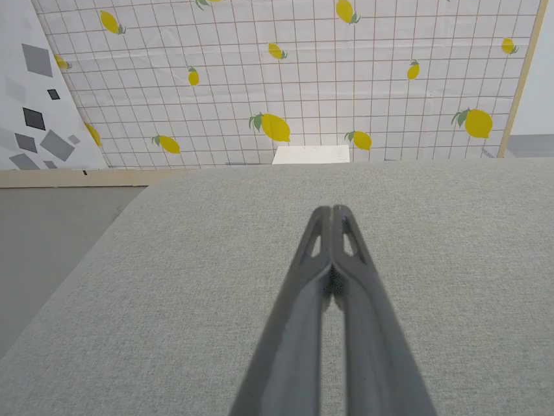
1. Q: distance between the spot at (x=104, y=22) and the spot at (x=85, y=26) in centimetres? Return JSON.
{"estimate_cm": 6}
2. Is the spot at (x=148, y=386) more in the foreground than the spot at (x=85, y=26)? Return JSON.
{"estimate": true}
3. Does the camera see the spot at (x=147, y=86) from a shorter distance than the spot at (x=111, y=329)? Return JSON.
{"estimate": false}
